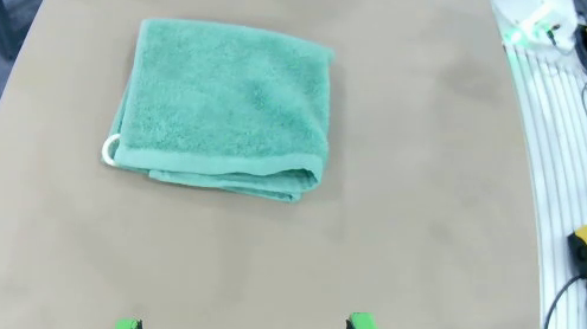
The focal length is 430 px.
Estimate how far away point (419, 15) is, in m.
0.478
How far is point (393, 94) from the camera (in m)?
0.436
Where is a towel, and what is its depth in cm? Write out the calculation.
Pixel: (222, 109)
Edge pixels: (125, 91), (328, 123)
Span in the image = √((328 - 125)² + (123 - 91)²) = 206 px
Physical span ≈ 19.7 cm
Depth = focal length × physical span / span in the image = 430 × 19.7 / 206 = 41.1 cm
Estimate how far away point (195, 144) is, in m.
0.384
